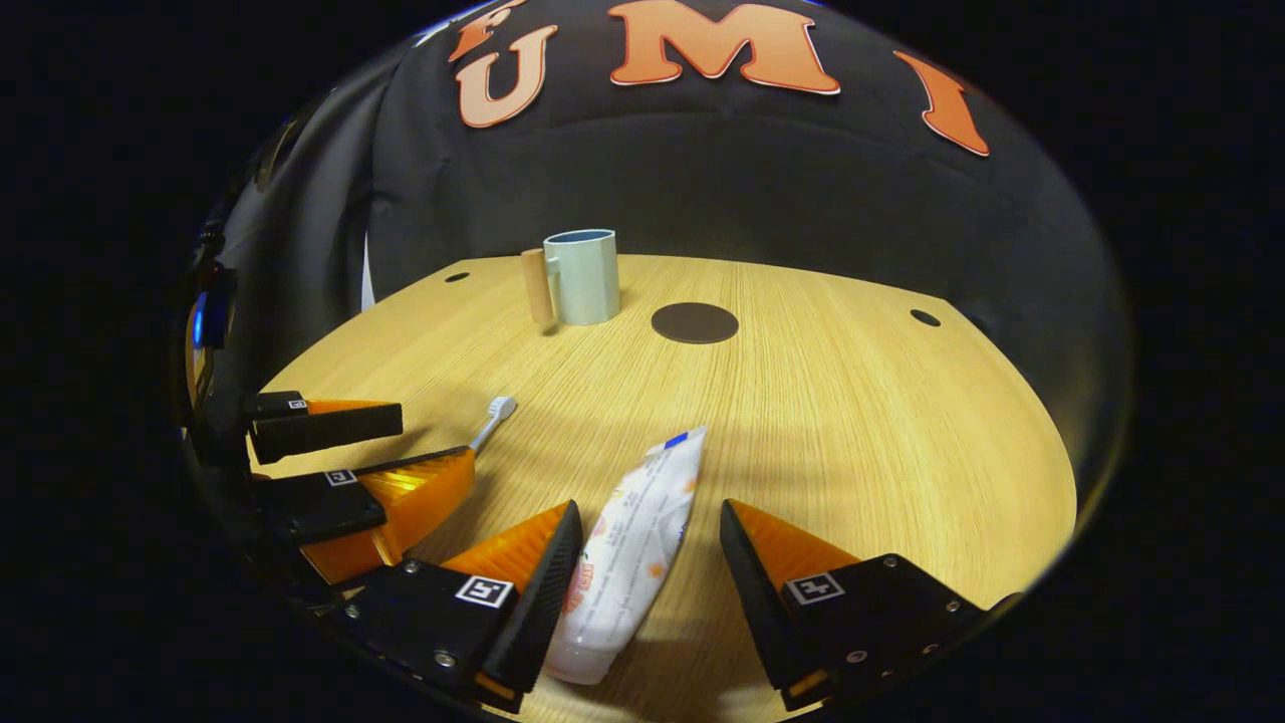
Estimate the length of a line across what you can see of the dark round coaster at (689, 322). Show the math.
Physical size ≈ 8.9 cm
Opposite edges: (652, 323), (738, 323)
Apparent size = 738 - 652 = 86 px
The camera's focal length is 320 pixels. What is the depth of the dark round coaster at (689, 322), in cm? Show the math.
Depth = focal length * physical size / apparent size = 320 * 8.9 / 86 = 33.1 cm
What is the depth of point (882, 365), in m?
0.25
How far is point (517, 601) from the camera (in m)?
0.06
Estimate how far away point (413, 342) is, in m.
0.33
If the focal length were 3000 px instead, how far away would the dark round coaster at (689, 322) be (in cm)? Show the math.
Depth = focal length * physical size / apparent size = 3000 * 8.9 / 86 = 310.5 cm
